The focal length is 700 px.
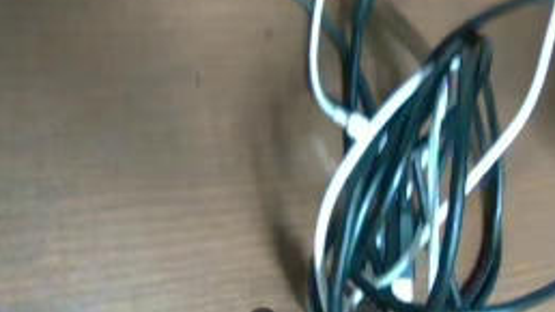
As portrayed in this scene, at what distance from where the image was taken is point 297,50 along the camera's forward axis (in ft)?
0.960

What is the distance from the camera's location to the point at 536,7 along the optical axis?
1.186ft

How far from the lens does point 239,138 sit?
275mm

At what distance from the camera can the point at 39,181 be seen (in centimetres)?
24.1

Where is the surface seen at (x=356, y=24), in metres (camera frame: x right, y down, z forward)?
(0.035, -0.058, 0.305)

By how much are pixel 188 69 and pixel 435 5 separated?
13.2 cm

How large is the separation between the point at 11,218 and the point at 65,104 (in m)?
0.042

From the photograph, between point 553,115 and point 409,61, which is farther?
point 553,115

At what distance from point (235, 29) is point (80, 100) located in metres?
0.069

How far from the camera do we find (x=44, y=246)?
9.38 inches

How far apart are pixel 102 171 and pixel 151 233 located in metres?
0.028

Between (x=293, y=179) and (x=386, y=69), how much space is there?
0.070 meters

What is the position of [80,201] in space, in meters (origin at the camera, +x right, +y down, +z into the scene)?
(-0.067, 0.015, 0.245)

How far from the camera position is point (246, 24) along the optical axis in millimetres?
284

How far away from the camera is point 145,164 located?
0.257 m

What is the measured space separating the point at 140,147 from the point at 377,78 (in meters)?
0.111

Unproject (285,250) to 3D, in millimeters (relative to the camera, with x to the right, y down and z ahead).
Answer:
(3, 36, 277)

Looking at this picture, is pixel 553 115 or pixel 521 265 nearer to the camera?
pixel 521 265

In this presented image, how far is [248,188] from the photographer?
0.274m

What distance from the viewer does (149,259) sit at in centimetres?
25.3
